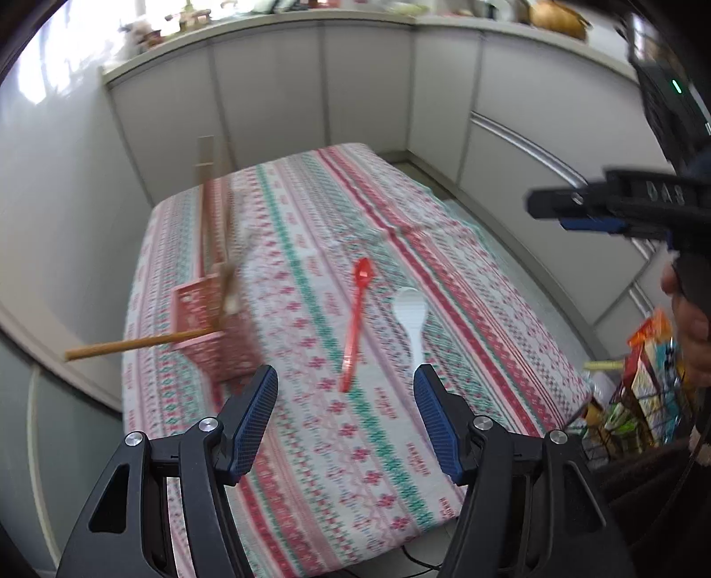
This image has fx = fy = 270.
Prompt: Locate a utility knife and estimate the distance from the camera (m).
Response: No utility knife in view

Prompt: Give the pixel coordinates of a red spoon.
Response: <356, 320>

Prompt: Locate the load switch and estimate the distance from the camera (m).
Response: Load switch not visible

